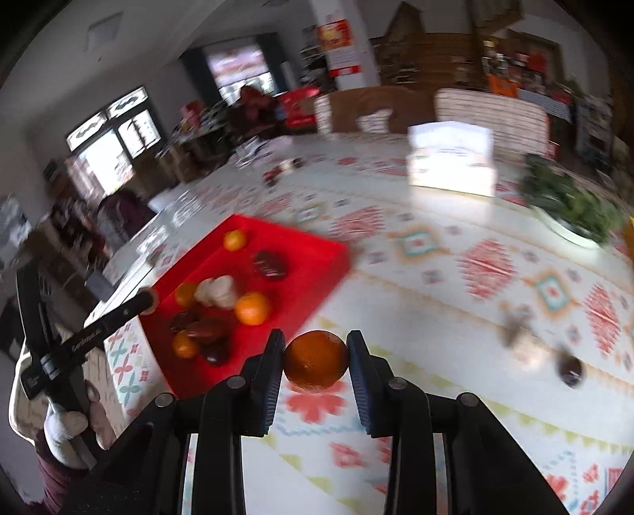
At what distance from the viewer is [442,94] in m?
0.558

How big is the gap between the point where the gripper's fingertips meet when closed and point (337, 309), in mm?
119

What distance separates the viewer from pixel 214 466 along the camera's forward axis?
42 millimetres

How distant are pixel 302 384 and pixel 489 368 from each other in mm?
165

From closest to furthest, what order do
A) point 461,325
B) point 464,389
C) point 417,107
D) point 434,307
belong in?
point 464,389
point 461,325
point 434,307
point 417,107

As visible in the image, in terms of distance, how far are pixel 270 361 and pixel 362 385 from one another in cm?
3.7

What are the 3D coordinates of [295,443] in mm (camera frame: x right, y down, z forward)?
(-14, 138, 162)

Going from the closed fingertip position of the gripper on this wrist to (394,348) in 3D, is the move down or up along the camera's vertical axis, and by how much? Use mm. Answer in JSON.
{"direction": "down", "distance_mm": 29}

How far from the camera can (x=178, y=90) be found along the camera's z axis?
3441 millimetres

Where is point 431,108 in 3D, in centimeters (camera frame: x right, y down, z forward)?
(41.0, -57.3, 62.6)

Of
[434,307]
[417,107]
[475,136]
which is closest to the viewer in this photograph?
[434,307]

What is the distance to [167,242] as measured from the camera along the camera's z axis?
0.490 metres

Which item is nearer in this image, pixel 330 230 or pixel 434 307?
pixel 434 307

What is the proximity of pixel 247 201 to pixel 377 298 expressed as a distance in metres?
0.373

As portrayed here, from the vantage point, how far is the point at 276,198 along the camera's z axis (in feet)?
1.514

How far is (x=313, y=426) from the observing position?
0.170 m

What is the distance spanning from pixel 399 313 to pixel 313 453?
5.86 inches

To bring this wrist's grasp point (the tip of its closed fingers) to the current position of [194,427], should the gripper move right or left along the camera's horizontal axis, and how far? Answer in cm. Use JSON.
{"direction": "left", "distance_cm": 4.1}

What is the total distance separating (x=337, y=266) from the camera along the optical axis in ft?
0.825

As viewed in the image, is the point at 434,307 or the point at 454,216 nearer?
the point at 434,307

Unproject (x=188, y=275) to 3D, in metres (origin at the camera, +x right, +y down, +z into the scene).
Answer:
(-0.202, 0.003, 0.358)

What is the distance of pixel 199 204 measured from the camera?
591 mm

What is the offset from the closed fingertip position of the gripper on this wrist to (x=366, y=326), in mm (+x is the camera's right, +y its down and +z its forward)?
(49, 14, 92)

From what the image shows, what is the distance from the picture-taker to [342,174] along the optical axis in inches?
18.11

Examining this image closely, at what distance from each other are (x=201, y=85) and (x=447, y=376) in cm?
606.9

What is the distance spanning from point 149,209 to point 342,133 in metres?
1.141

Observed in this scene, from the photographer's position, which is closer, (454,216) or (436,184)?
(454,216)
